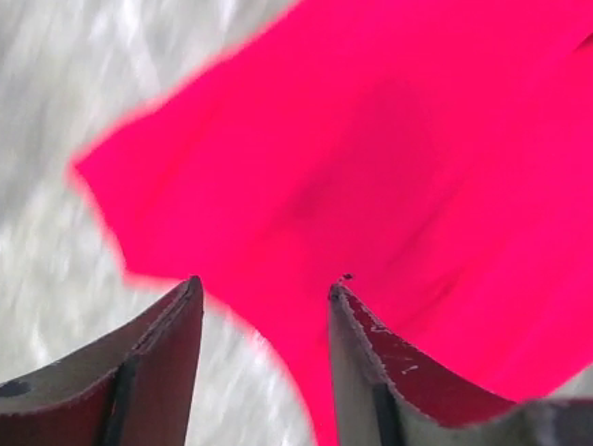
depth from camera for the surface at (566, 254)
25.8 cm
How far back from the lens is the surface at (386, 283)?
25.4 cm
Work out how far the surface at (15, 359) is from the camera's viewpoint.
27.4 cm
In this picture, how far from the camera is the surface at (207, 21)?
24.1 cm
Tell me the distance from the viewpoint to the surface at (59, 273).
26.4 cm
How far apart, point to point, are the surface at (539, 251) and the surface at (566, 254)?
1.4 cm
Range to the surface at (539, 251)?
25.8 cm
